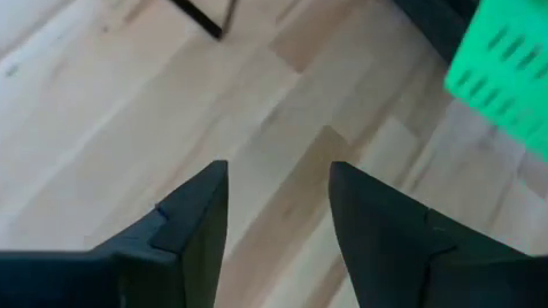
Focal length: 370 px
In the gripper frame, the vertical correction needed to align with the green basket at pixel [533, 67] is 0.020 meters up.
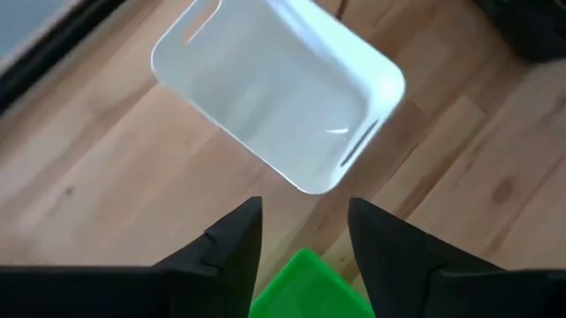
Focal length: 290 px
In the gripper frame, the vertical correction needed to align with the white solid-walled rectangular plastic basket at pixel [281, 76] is 0.035 meters up.
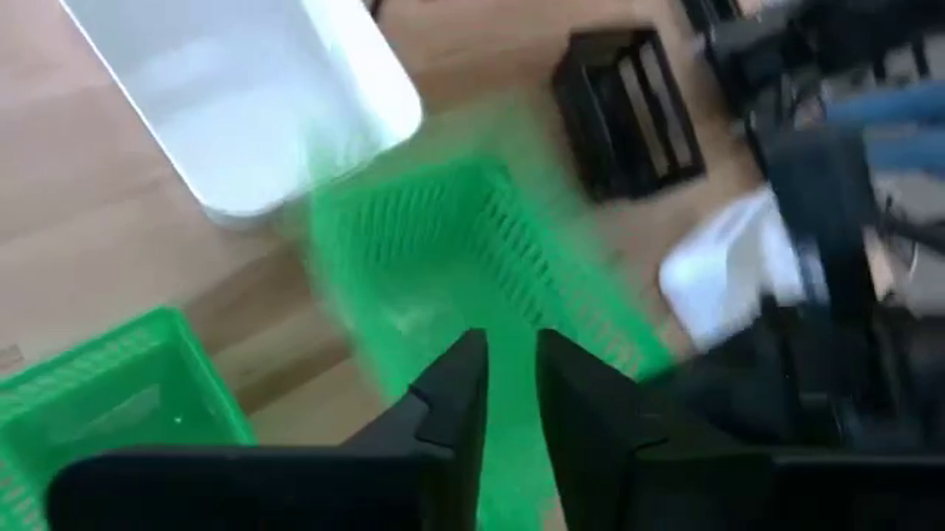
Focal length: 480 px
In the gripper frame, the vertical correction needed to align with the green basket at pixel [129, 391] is 0.105 meters down.
